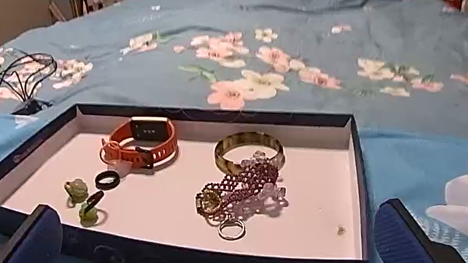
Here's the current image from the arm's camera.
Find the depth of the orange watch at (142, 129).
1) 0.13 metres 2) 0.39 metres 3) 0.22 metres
2
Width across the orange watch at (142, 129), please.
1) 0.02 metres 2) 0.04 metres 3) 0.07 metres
3
